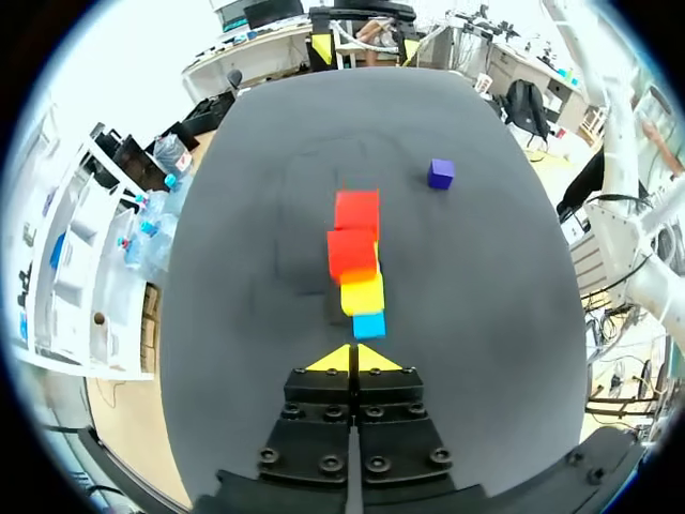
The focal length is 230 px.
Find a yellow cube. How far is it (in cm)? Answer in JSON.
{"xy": [360, 297], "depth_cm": 16.4}
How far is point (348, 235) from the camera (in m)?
0.151
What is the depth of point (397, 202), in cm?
29.7
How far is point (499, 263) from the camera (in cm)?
25.5
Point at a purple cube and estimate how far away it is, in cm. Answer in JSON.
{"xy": [441, 174], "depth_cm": 27.4}
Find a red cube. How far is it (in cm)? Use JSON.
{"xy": [350, 246], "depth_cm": 14.9}
